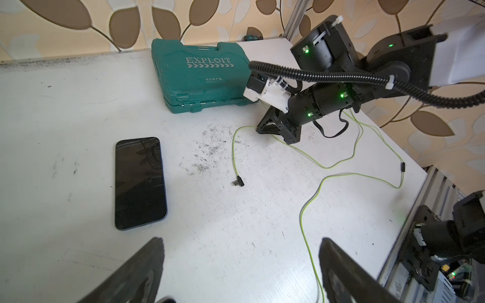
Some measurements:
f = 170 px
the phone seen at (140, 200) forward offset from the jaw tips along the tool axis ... 144 mm
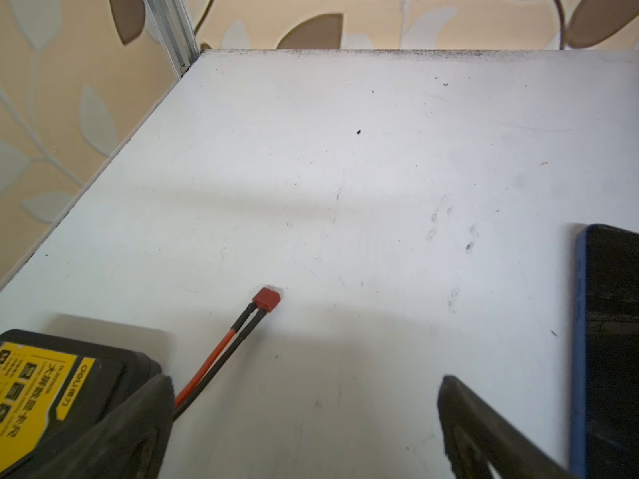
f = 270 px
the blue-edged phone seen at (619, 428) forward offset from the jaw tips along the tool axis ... 6 mm
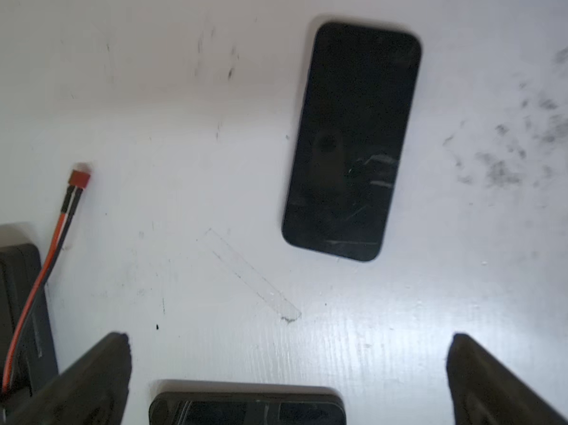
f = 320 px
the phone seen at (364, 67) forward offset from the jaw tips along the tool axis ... 160 mm
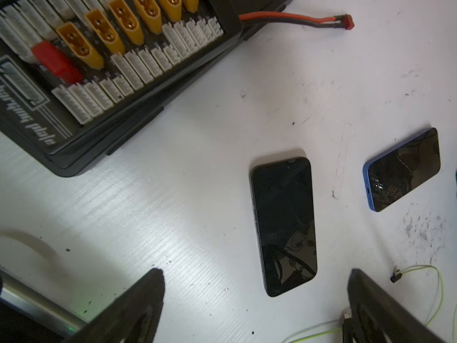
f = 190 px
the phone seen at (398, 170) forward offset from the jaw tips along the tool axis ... 180 mm
